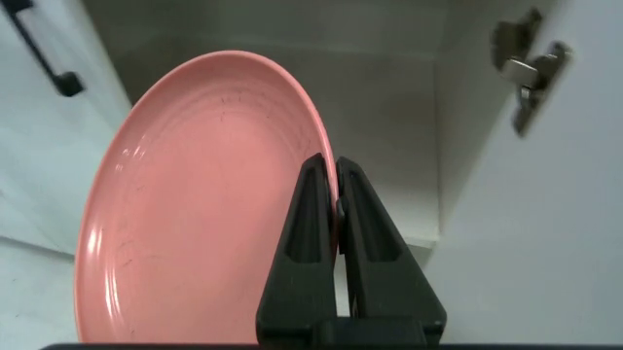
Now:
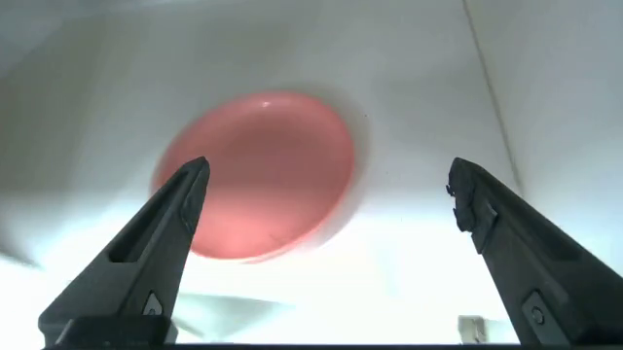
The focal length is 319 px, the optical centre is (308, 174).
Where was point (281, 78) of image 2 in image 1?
[322, 111]
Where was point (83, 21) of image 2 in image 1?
[180, 40]
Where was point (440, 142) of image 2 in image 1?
[405, 162]
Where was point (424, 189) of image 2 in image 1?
[393, 181]
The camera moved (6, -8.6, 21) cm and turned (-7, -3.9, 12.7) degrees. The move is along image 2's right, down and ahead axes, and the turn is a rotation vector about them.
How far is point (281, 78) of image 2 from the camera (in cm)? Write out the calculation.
Match in image 1: (322, 111)
Lens distortion: small
Corrected for the turn = (322, 111) rotated by (7, 3.9, -12.7) degrees = (325, 65)
Disparity in x = 325 - 281 = 44 px
Pixels from centre = 325 - 308 = 17 px
Depth = (focal length · move right - pixels from centre · move ahead) / disparity = (319 · 6 - 17 · 21) / 44 = (1914 - 357) / 44 = 1557 / 44 = 35.4 cm
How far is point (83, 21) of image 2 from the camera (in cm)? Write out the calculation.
Match in image 1: (180, 40)
Lens distortion: small
Corrected for the turn = (180, 40) rotated by (7, 3.9, -12.7) degrees = (167, 27)
Disparity in x = 167 - 83 = 84 px
Pixels from centre = 167 - 308 = -141 px
Depth = (focal length · move right - pixels from centre · move ahead) / disparity = (319 · 6 - (-141) · 21) / 84 = (1914 - (-2961)) / 84 = 4875 / 84 = 58.0 cm
